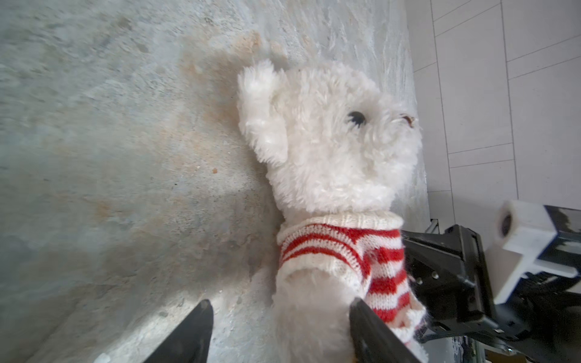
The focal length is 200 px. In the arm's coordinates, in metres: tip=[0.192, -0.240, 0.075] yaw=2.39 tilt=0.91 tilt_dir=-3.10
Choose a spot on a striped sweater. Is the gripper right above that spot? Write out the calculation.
Striped sweater: at (352, 246)
Going straight down, the gripper lands at: (212, 280)
Offset right in the image ≈ 0.050 m
Offset up in the image ≈ 0.024 m
Image right, in the arm's axes = (cos(yaw), sin(yaw)) = (cos(2.39), sin(2.39)) = (-0.731, 0.683)
Image up, in the arm's axes = (-sin(yaw), cos(yaw)) = (-0.683, -0.731)
Move = offset right × image right + offset up × image up = 0.050 × (-0.731, 0.683) + 0.024 × (-0.683, -0.731) = (-0.053, 0.017) m
Goal = tip + move = (0.192, -0.240) + (-0.053, 0.017) = (0.139, -0.223) m
Length of the move = √((-0.053)² + 0.017²) = 0.056 m
Lined up (within 0.02 m)? 0.056 ≥ 0.02, so no
